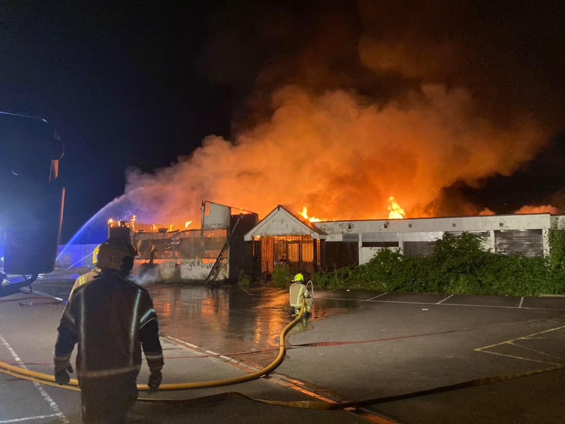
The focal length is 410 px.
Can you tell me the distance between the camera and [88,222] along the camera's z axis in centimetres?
5315

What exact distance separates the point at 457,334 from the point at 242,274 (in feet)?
44.1

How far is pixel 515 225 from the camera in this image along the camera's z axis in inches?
691

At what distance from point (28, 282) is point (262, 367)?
150 inches

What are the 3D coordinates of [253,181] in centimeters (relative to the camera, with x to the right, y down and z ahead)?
(-233, -243, 3247)

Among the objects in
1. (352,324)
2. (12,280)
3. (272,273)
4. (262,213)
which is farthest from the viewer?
(262,213)

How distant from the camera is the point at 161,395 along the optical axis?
192 inches

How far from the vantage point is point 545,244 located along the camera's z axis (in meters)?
16.8

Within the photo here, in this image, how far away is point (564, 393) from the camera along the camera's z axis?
186 inches

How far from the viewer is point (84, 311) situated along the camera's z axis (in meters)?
2.85

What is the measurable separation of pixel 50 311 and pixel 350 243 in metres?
13.0

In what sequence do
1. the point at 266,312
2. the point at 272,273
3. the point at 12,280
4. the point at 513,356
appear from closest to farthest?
the point at 12,280 → the point at 513,356 → the point at 266,312 → the point at 272,273

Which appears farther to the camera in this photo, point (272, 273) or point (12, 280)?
point (272, 273)

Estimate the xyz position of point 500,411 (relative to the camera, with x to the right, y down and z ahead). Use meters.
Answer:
(2.30, 2.10, 4.27)

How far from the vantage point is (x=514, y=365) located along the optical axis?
5.86m

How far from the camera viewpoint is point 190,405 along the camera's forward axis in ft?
15.1

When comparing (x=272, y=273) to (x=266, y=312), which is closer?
(x=266, y=312)

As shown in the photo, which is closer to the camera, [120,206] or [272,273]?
[272,273]

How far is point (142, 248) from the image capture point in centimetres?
2356

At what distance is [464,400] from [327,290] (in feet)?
42.0

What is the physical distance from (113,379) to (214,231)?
1888cm

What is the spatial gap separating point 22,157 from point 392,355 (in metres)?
5.87

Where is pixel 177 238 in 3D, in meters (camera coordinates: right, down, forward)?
(-5.82, 1.48, 22.48)
